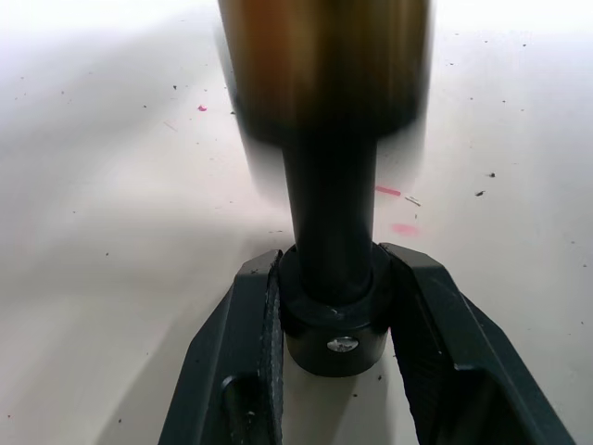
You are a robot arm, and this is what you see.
Depth of pixel 290,399 from the viewer? Roughly is fine.
9 cm.
Along the viewing direction, how far away is pixel 570,243? Roughly is fine.
12 cm.
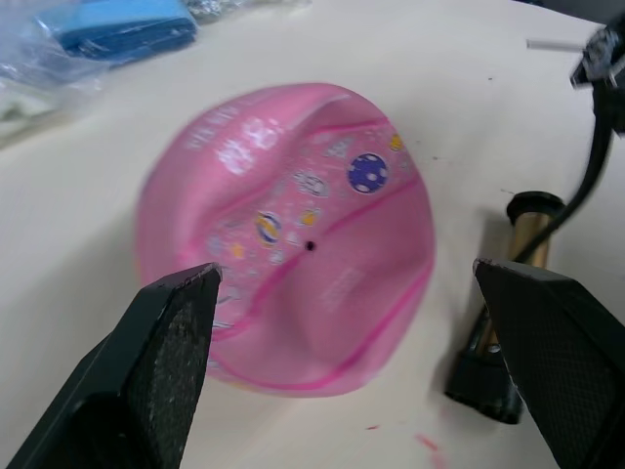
Depth of pixel 305,225 from the viewer? Roughly is fine.
21 cm.
Along the viewing direction, how far away is pixel 10,75? Roughly is fine.
36 cm.
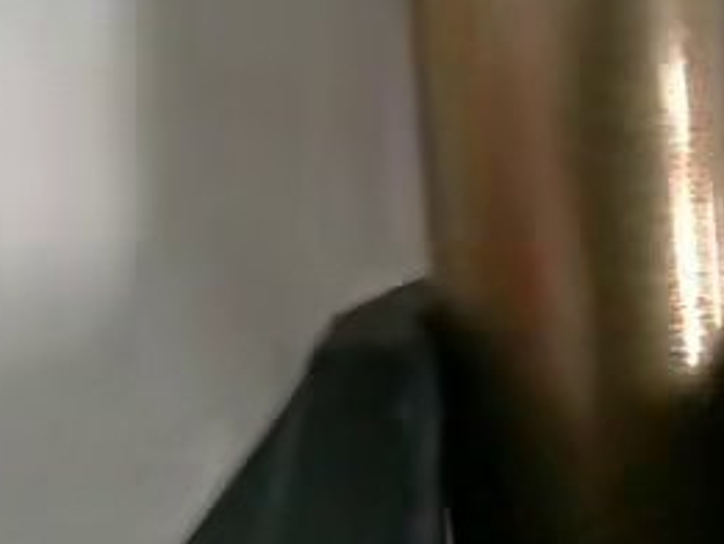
Depth of pixel 176,292 from the viewer? Roughly is fine.
10 cm.
Along the viewing direction, how far away is pixel 248,459? Roughly is fine.
8 cm.
